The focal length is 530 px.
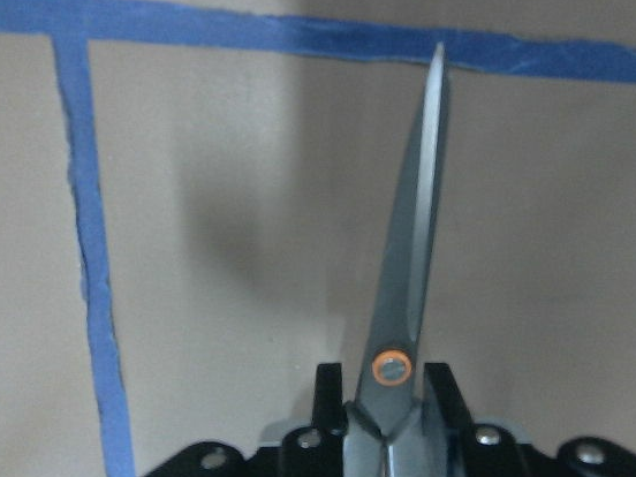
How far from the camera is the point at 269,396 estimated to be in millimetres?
199

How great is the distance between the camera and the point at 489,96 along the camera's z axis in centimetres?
16.1

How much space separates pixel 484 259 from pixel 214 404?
0.366 ft

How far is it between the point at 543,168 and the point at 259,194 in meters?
0.091

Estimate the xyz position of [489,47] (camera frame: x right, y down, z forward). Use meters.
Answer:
(0.051, -0.057, 0.156)

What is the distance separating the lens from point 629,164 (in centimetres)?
16.6

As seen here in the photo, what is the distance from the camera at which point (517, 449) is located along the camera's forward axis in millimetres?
110

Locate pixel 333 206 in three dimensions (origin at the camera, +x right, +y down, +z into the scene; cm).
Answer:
(0.5, -1.0, 17.4)

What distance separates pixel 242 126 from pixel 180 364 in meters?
0.089

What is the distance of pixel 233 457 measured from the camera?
108 mm

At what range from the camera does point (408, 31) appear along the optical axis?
15.5 cm

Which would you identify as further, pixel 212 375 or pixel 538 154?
pixel 212 375

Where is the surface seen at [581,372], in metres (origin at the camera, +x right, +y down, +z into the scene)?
(0.097, 0.050, 0.192)

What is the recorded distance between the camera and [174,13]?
15.6cm

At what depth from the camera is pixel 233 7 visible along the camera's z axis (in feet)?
0.508

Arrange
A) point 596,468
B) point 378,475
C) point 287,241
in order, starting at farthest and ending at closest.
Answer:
1. point 287,241
2. point 378,475
3. point 596,468

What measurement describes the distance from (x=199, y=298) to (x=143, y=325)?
0.075ft

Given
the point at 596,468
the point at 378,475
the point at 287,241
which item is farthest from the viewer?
the point at 287,241

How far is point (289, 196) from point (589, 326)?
0.116 metres

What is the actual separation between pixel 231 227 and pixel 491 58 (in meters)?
0.097

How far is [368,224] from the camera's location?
0.576 feet

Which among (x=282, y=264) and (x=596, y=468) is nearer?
(x=596, y=468)

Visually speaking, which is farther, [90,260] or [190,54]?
[90,260]
